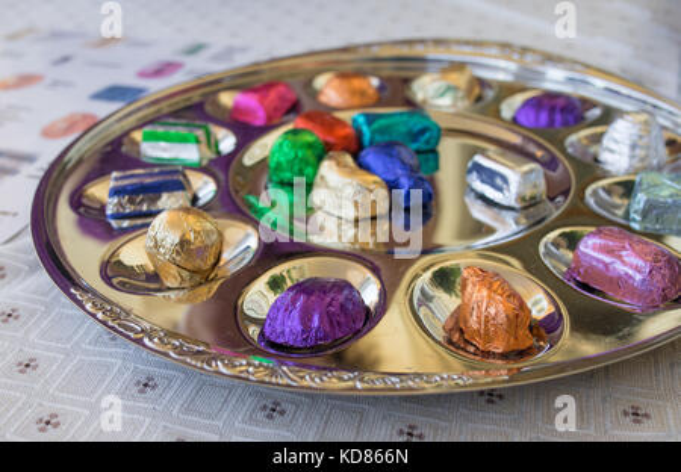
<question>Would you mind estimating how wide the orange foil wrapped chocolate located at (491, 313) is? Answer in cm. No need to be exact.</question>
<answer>3 cm or so.</answer>
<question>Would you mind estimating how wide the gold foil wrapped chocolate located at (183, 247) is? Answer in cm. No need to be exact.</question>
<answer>3 cm or so.</answer>
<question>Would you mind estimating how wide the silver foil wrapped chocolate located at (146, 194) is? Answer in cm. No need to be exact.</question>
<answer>2 cm or so.</answer>
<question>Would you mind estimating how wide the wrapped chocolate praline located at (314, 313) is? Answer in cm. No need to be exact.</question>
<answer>2 cm or so.</answer>
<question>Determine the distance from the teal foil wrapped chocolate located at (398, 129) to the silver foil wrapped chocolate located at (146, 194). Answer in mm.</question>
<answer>roughly 111 mm</answer>
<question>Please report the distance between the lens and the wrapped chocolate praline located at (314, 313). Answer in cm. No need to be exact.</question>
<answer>It's roughly 34 cm from the lens.</answer>
